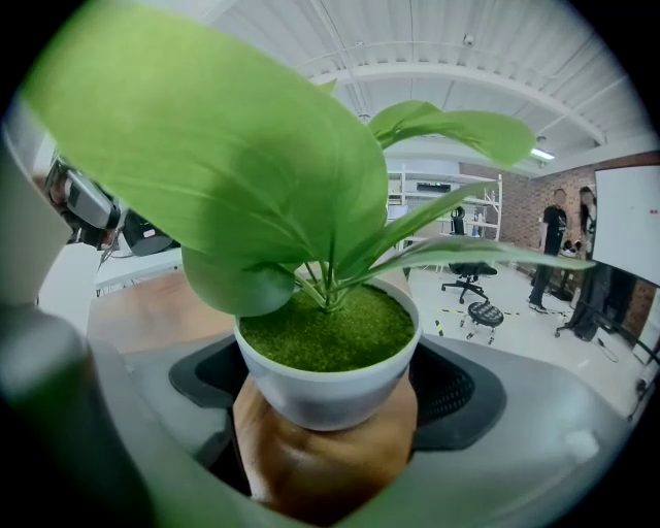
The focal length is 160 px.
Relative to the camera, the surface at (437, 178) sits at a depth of 8.1 ft.
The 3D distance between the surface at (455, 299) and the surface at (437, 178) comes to 7.5 ft.
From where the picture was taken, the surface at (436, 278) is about 7.3 ft away.
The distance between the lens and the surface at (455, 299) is 5.4 ft.
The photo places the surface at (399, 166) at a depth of 10.8 ft.
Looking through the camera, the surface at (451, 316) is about 4.5 ft away.
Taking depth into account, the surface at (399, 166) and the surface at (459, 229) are 8.7 ft apart.
